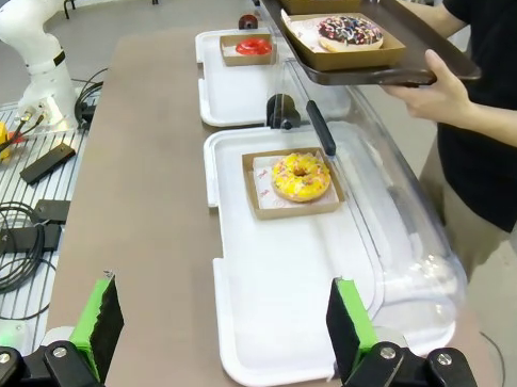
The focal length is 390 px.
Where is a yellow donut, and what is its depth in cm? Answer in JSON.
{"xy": [302, 178], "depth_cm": 60.0}
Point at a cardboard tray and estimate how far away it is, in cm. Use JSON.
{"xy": [302, 210], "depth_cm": 57.7}
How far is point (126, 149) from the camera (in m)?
0.744
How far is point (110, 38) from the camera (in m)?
3.129
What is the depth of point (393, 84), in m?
0.462
